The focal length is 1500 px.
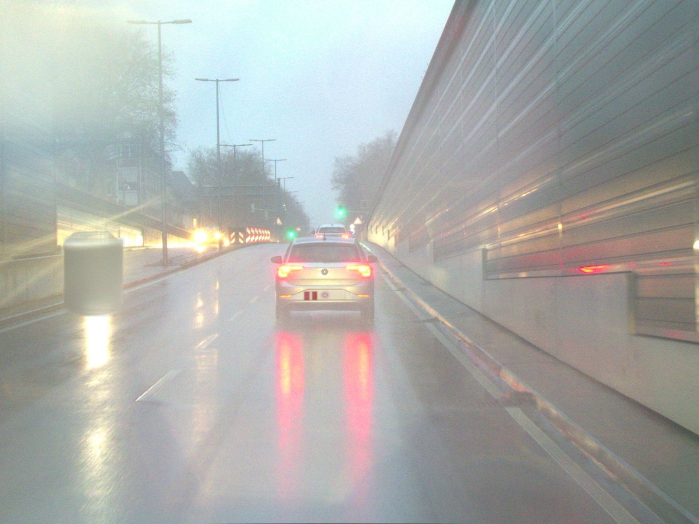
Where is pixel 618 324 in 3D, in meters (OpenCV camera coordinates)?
(2.34, 0.54, 13.06)

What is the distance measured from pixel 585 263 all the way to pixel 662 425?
391 cm

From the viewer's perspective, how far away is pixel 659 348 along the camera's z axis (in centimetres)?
1136

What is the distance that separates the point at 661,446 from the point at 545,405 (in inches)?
87.7

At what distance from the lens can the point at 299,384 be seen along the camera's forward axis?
2467 cm

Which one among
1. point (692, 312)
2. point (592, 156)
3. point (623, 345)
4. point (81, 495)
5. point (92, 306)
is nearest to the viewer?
point (81, 495)

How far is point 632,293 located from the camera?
1247cm

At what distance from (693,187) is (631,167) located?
248 cm

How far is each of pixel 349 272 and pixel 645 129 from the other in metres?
13.1

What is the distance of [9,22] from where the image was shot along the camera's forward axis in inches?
1046

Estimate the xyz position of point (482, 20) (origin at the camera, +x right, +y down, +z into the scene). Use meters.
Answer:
(2.30, -4.16, 25.99)

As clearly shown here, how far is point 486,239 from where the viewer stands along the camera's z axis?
85.0 feet

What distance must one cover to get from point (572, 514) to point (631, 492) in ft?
2.64

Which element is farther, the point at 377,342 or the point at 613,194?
the point at 377,342

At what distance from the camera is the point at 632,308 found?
1248cm

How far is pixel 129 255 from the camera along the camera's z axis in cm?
5097

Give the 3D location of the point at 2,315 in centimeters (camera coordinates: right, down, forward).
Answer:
(-574, 87, 2473)

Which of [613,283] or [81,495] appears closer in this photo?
[81,495]

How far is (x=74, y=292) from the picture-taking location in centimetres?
3138

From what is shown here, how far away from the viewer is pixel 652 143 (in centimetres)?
1166

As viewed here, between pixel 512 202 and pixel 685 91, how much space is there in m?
11.3

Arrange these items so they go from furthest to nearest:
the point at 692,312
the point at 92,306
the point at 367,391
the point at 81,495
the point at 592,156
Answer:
the point at 92,306 > the point at 367,391 > the point at 592,156 > the point at 692,312 > the point at 81,495

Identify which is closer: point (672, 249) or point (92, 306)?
point (672, 249)
